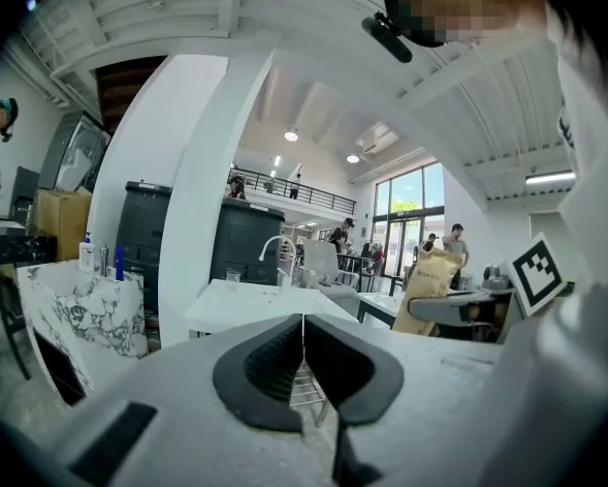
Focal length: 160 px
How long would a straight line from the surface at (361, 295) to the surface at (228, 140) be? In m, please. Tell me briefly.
The surface at (361, 295) and the surface at (228, 140) are 1.429 meters apart.

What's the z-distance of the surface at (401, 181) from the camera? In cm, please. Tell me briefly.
The surface at (401, 181) is at a depth of 564.7 centimeters.

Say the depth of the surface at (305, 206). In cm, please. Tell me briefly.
The camera sees the surface at (305, 206) at a depth of 658.5 centimeters.

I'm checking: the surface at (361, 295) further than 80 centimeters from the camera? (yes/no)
yes

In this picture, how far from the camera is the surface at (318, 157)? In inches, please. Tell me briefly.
The z-distance from the camera to the surface at (318, 157) is 254.3 inches.

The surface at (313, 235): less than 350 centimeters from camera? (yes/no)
no

